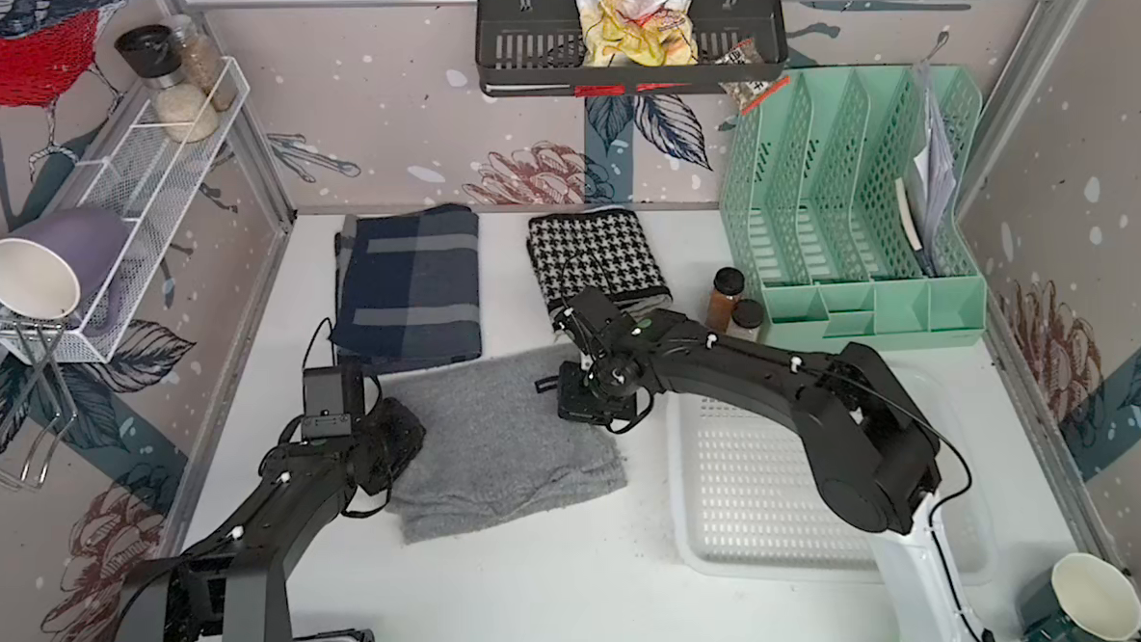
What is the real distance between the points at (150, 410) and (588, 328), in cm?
59.8
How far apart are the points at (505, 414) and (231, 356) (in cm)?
48.8
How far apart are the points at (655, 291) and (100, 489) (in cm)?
75.9
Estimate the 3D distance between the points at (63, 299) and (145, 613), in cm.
33.7
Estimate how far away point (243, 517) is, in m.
0.52
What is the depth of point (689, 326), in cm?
71.4
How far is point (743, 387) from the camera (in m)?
0.62
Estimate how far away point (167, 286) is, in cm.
96.3
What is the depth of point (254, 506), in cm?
54.0
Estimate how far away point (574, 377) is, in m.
0.87
